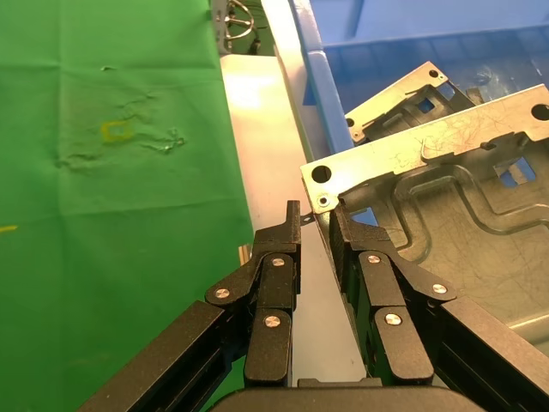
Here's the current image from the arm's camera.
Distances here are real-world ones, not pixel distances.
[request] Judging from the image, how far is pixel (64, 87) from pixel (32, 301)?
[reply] Somewhere around 0.337 metres.
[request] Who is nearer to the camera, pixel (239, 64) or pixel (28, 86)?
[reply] Pixel (28, 86), by the look of it.
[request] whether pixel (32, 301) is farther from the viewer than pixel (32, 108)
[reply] No
